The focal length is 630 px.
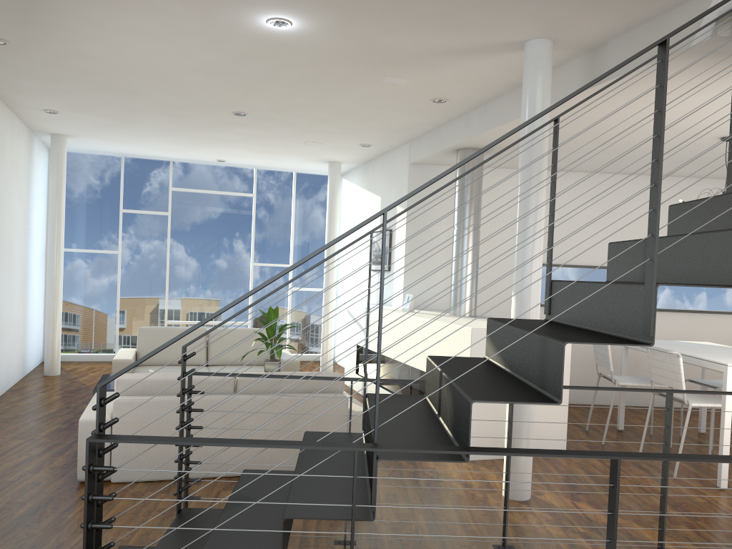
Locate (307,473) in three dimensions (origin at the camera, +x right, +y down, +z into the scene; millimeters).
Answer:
(-190, 594, 2064)

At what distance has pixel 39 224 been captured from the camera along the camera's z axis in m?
6.76

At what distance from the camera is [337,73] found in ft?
13.1

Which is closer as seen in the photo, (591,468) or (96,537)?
(96,537)

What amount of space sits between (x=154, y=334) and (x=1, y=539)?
344cm

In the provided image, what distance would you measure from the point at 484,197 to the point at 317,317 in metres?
3.13

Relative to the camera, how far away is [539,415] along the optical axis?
164 inches

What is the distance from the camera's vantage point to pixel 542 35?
3.22 metres

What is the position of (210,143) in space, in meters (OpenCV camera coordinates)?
(-1.57, -1.49, 6.40)

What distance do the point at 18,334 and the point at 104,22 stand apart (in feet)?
12.2

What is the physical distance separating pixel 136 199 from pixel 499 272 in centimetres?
436

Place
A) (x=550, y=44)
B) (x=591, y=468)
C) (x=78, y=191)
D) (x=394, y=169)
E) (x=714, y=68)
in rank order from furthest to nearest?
(x=78, y=191), (x=394, y=169), (x=591, y=468), (x=550, y=44), (x=714, y=68)

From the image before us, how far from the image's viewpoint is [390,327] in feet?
17.6

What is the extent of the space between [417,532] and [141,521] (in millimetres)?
1243

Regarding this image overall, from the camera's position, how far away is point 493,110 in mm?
4404

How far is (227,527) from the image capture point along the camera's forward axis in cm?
201

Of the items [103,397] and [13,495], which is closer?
[103,397]

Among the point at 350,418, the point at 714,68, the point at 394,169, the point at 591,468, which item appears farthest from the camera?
the point at 394,169

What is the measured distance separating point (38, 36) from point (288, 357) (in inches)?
131

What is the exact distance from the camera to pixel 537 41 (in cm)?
326

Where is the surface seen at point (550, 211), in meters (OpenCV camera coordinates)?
(0.76, -0.33, 2.60)

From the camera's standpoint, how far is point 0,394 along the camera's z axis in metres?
5.32

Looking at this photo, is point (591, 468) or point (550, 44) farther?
point (591, 468)
